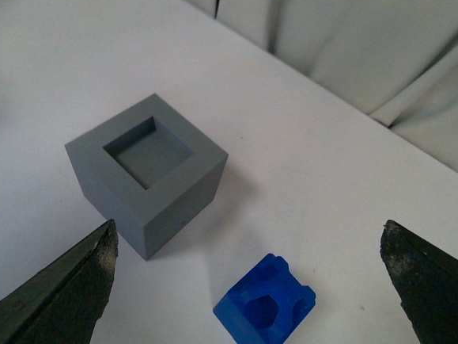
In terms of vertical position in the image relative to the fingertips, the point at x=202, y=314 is further down.
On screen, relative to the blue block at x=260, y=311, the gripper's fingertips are higher.
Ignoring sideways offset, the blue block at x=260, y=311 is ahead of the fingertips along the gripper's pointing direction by 2.1 in.
